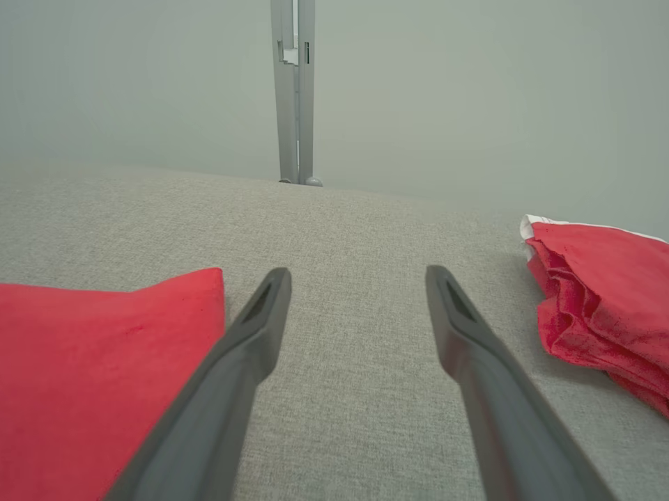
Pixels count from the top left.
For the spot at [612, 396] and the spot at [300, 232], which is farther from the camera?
The spot at [300, 232]

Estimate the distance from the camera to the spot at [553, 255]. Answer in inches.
9.8 in

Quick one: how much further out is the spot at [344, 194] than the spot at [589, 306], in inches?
8.1 in

